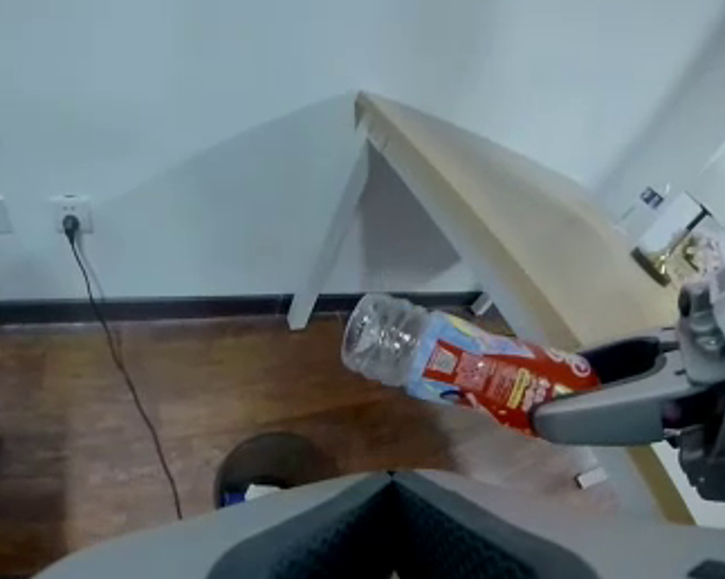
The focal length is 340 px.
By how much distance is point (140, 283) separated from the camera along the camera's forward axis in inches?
31.88

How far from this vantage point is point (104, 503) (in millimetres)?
558

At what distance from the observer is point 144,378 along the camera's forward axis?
79.0cm

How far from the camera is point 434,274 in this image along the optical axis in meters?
1.28

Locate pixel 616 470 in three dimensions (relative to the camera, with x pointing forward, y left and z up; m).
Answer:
(0.244, -0.237, -0.169)

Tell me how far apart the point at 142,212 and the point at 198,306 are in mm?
345

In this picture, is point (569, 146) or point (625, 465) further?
point (569, 146)

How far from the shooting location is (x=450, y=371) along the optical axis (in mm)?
207

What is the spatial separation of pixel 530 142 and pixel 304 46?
28.46 inches

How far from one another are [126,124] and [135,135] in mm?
28

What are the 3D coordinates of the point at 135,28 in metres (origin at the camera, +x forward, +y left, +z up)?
(0.423, 0.374, 0.430)

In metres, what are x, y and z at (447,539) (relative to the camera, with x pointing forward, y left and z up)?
(0.073, -0.021, -0.065)

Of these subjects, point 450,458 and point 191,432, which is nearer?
point 191,432

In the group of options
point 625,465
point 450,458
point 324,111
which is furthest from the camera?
point 450,458

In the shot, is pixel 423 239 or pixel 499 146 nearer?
pixel 499 146

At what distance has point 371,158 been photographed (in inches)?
27.89

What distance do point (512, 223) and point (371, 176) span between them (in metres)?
0.47

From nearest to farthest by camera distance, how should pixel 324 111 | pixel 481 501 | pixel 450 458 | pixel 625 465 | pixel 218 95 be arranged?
pixel 481 501 → pixel 625 465 → pixel 218 95 → pixel 324 111 → pixel 450 458

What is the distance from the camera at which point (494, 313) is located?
1.61 m

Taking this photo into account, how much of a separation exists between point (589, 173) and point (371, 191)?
92.3 cm

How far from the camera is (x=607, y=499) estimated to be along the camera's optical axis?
108.5cm

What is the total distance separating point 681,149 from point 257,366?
71.13 inches

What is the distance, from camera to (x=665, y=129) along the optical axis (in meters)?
1.05
